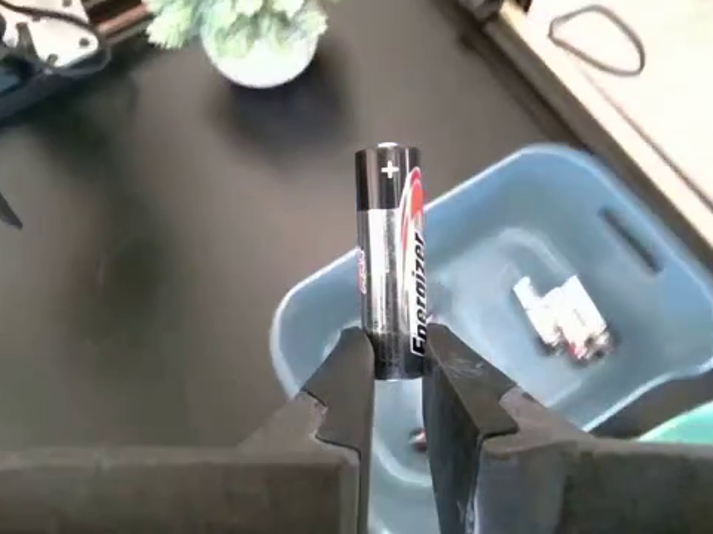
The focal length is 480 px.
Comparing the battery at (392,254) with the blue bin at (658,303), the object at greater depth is the blue bin.
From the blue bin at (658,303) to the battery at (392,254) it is 254 mm.
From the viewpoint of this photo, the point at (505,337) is 315 mm away.
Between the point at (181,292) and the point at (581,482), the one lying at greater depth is the point at (181,292).
